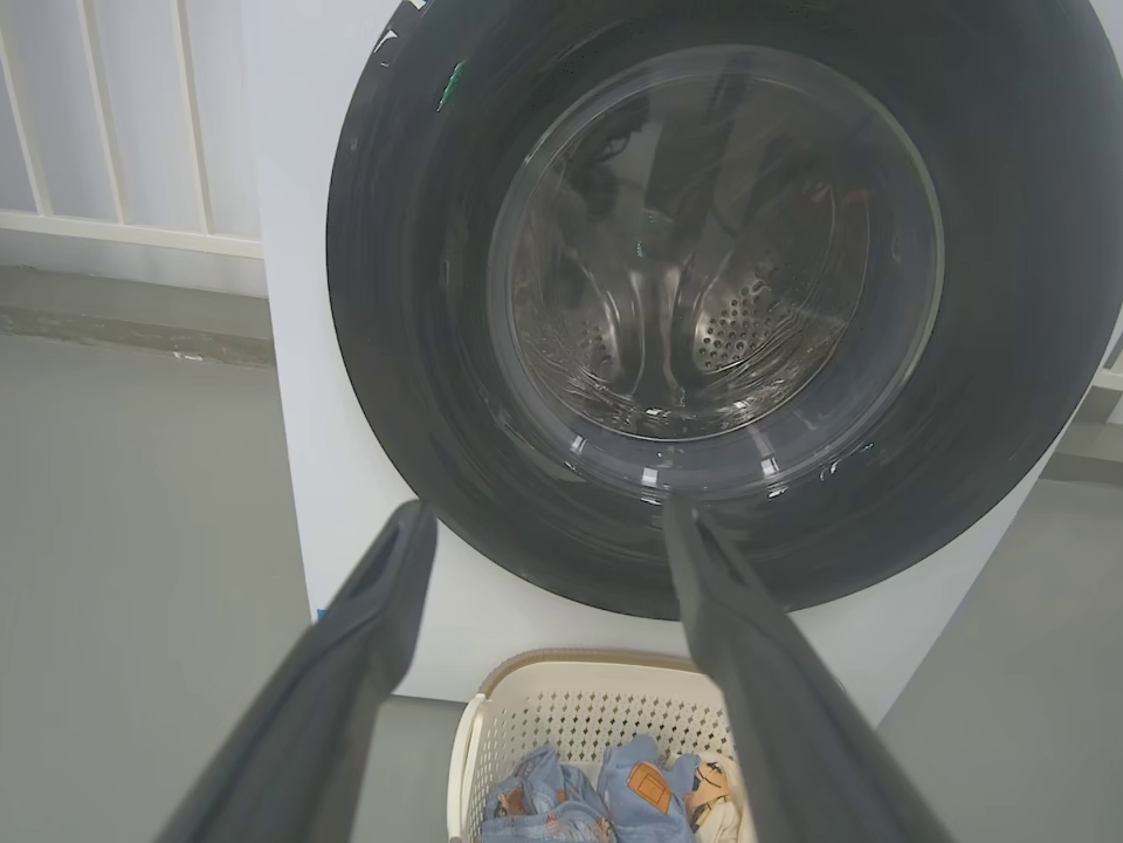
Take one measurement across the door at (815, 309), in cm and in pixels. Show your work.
True size: about 46.8 cm
Opposite edges: (332, 309), (1117, 309)
Apparent size = 1117 - 332 = 785 px
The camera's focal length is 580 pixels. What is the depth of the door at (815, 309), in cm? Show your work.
Depth = focal length * true size / apparent size = 580 * 46.8 / 785 = 34.6 cm
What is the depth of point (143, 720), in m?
0.54
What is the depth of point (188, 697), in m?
0.57
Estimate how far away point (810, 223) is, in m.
0.39
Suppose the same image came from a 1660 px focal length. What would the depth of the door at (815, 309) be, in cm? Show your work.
Depth = focal length * true size / apparent size = 1660 * 46.8 / 785 = 99.0 cm
